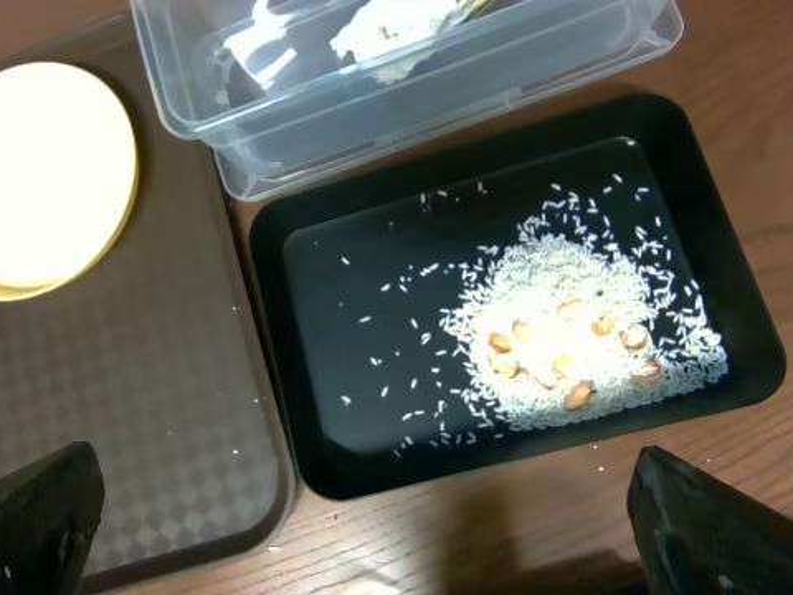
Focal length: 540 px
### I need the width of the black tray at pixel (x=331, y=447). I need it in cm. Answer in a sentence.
The width of the black tray at pixel (x=331, y=447) is 19.6 cm.

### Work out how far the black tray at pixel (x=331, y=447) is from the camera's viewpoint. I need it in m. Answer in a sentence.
The camera is separated from the black tray at pixel (x=331, y=447) by 0.342 m.

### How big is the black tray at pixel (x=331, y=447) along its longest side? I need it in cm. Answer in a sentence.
At its longest, the black tray at pixel (x=331, y=447) measures roughly 28.2 cm.

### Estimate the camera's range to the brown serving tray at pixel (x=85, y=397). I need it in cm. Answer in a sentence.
In this image, the depth of the brown serving tray at pixel (x=85, y=397) is roughly 37.6 cm.

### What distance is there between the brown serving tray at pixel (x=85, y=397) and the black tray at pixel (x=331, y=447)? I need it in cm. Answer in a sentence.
As the crow flies, the brown serving tray at pixel (x=85, y=397) to the black tray at pixel (x=331, y=447) is 18.0 cm.

